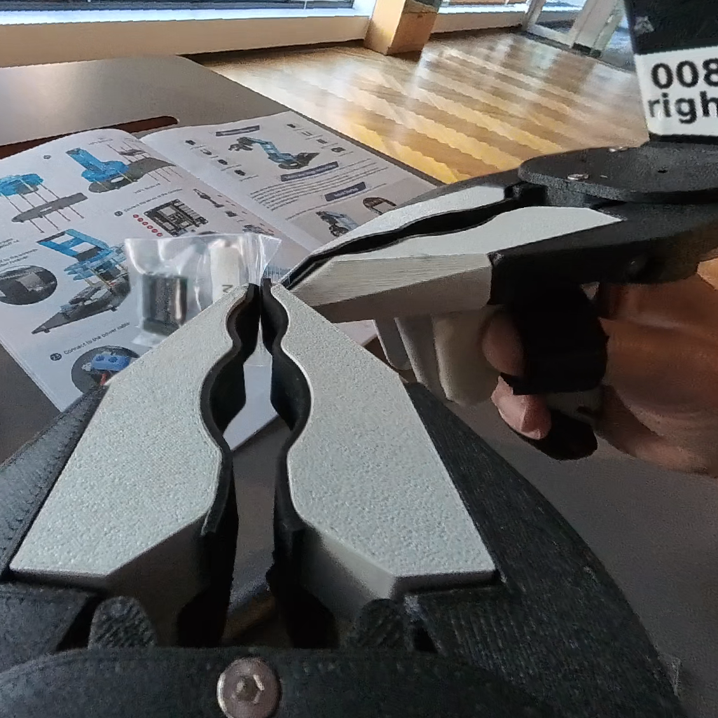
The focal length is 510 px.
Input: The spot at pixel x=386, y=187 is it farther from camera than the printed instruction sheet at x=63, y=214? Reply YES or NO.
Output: YES
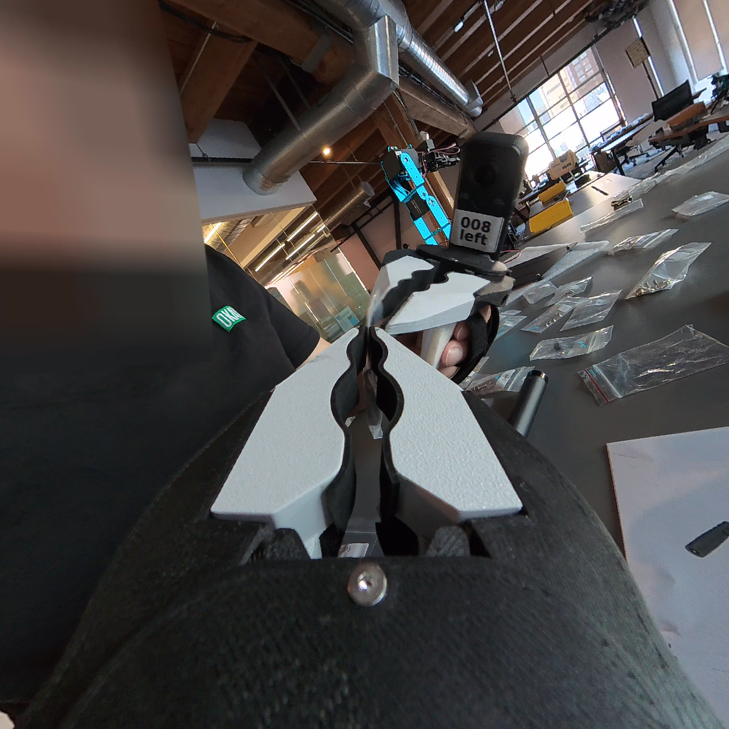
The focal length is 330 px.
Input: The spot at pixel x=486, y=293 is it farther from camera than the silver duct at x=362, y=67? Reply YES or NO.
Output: NO
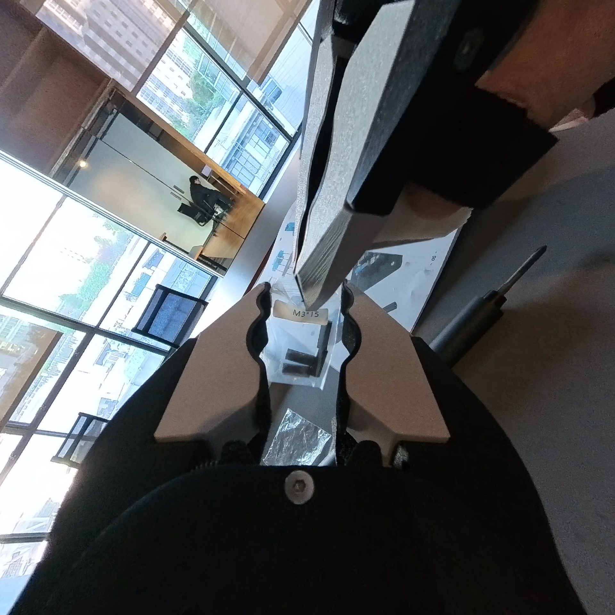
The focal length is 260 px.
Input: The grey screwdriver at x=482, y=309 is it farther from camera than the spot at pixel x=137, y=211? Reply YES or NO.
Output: NO
